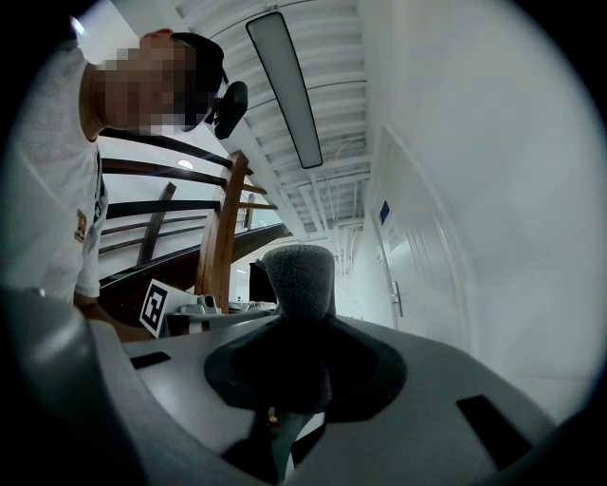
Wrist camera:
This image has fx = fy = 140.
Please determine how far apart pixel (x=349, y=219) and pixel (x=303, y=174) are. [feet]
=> 4 feet.
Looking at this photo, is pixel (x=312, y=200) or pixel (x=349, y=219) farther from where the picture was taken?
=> Pixel (x=349, y=219).
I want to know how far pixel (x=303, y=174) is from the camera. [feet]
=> 6 feet.
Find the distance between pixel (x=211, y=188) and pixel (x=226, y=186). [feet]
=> 5 feet.
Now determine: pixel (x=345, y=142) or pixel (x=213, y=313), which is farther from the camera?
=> Pixel (x=345, y=142).
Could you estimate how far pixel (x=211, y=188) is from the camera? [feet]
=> 7 feet.
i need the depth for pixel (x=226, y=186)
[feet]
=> 3 feet.
